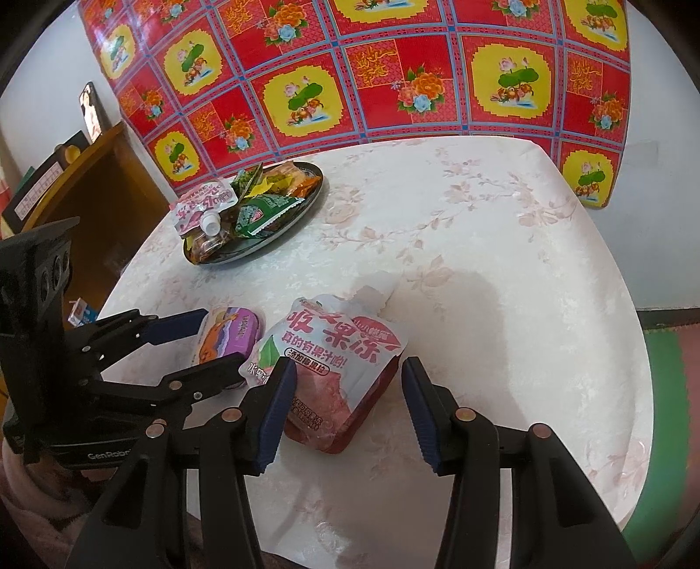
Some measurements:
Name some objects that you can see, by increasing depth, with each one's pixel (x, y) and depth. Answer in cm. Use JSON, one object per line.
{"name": "green snack packet", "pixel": [260, 212], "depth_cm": 20.8}
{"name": "yellow snack packet", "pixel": [264, 187], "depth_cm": 22.5}
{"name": "yellow snack packet", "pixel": [281, 183], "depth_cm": 23.8}
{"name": "dark oval plate", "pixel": [236, 250], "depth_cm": 24.5}
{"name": "green snack packet", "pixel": [245, 179], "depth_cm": 27.5}

